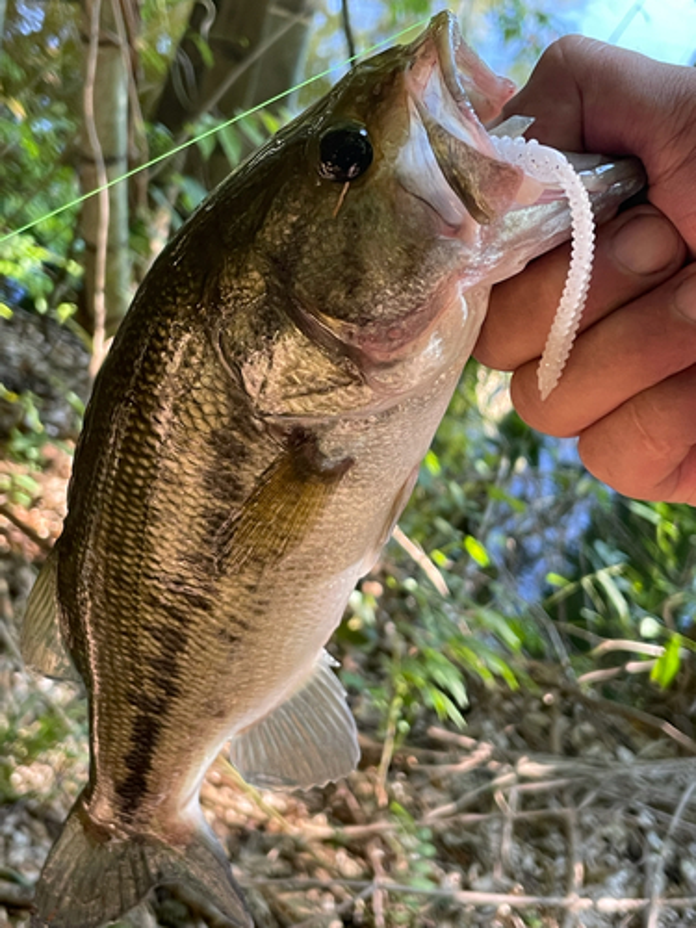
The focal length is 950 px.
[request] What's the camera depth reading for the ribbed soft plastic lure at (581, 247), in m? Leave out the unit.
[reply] 0.183
